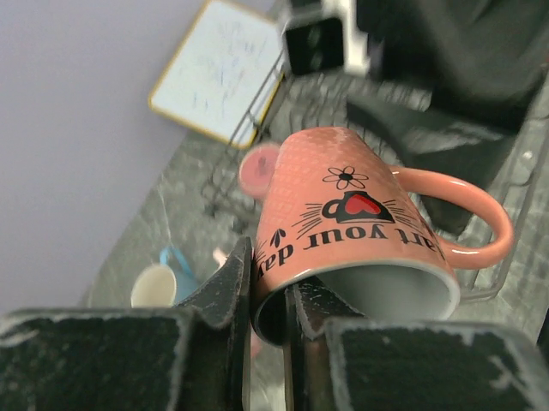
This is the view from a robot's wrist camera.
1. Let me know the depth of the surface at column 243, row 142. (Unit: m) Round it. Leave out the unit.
0.64
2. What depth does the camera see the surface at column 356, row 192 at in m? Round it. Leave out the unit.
0.11
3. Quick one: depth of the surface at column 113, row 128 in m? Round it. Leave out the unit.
0.64
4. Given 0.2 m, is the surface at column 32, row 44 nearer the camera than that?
No
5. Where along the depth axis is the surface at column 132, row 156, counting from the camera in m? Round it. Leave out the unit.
0.68
